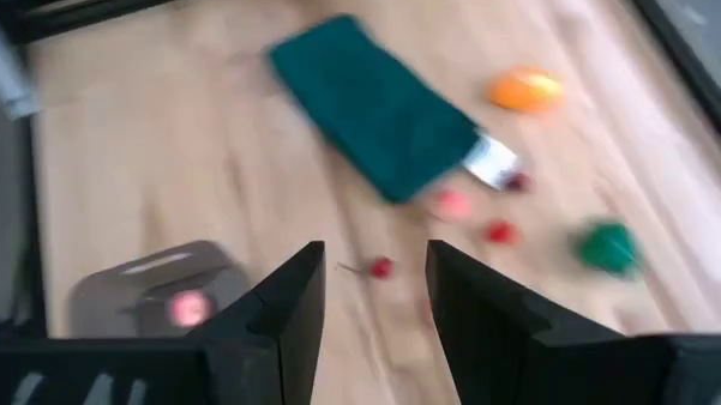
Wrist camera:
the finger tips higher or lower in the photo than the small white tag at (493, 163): Lower
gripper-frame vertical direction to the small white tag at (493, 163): Down
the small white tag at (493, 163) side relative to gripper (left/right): Right
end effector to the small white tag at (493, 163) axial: 30.1 cm
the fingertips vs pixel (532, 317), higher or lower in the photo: Higher
